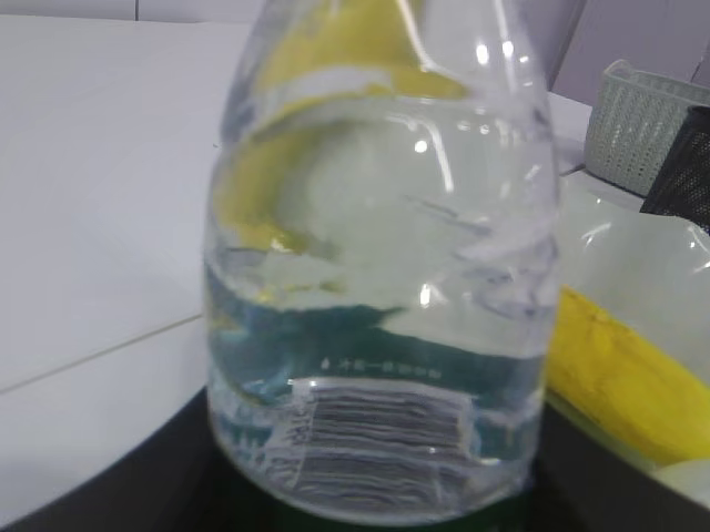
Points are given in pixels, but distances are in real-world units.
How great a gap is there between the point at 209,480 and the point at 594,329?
0.184m

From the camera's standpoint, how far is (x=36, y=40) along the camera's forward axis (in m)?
0.574

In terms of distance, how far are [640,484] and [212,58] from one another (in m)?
0.683

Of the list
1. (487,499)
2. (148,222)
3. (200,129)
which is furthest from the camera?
(200,129)

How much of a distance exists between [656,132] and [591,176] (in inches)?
3.01

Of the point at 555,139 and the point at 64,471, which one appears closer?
the point at 64,471

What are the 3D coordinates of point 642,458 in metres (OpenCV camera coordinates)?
(0.100, 0.073, 0.193)

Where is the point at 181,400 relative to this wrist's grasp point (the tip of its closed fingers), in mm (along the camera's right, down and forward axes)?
(-66, 24, 80)

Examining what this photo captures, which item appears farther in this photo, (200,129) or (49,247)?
(200,129)

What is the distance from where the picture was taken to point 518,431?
3.44 inches

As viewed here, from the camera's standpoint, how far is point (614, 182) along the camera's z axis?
54.0 centimetres

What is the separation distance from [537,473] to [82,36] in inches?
27.59

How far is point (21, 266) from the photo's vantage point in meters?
0.250

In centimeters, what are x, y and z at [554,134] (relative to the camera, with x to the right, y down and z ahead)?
(24.2, -13.9, 66.9)

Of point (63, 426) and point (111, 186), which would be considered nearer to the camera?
point (63, 426)

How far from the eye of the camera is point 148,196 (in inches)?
13.09

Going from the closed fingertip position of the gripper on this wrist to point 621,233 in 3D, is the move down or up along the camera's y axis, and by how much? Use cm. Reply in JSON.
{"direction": "up", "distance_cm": 4.0}

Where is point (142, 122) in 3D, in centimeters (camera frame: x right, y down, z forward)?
(-16.9, -10.0, 43.5)

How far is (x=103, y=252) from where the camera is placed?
27.3 centimetres

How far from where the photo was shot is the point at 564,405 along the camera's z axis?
0.715ft

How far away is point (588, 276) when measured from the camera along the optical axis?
306 millimetres

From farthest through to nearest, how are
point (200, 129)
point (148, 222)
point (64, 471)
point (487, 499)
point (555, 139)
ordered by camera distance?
point (555, 139) > point (200, 129) > point (148, 222) > point (64, 471) > point (487, 499)

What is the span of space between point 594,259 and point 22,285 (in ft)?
0.943

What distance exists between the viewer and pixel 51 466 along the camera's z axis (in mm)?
169

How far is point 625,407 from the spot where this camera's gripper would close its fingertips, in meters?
0.121

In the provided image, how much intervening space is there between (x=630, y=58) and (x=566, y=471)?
77.34 inches

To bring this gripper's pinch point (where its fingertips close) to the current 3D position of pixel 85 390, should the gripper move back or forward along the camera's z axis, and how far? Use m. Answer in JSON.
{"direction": "forward", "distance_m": 0.076}
